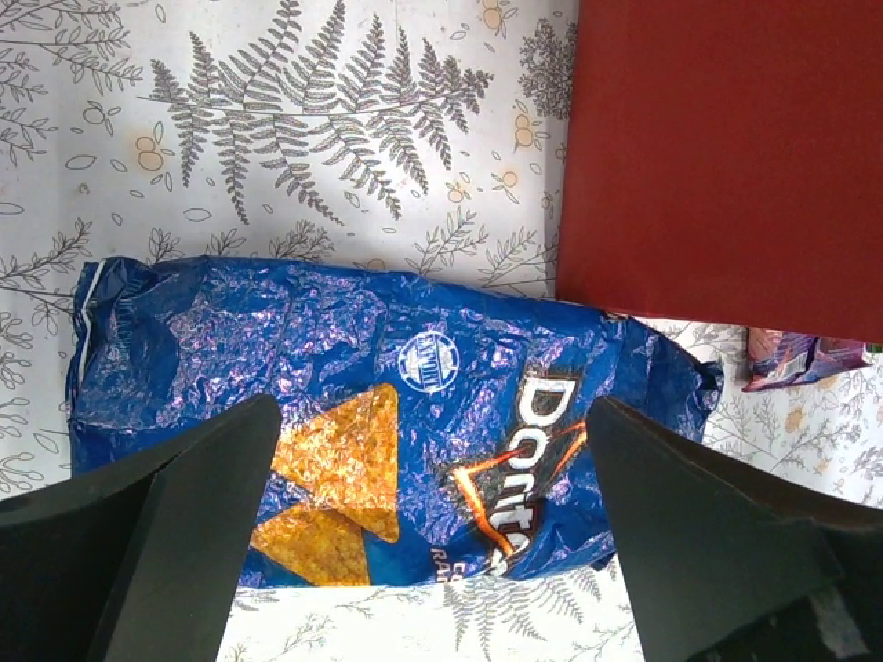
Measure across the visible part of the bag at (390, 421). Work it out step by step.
Physical size ≈ 14.0 cm
Edge pixels: (376, 584), (403, 273)
Size in pixels = √((403 − 376)² + (584 − 273)²) = 312 px
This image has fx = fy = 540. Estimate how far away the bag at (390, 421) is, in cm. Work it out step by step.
Depth = focal length × physical size ÷ size in pixels = 540 × 14.0 ÷ 312 = 24.2 cm
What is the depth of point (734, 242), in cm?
20.0
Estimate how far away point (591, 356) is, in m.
0.278
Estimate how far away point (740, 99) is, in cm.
19.2
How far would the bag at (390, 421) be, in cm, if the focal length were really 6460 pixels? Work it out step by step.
Depth = focal length × physical size ÷ size in pixels = 6460 × 14.0 ÷ 312 = 289.9 cm
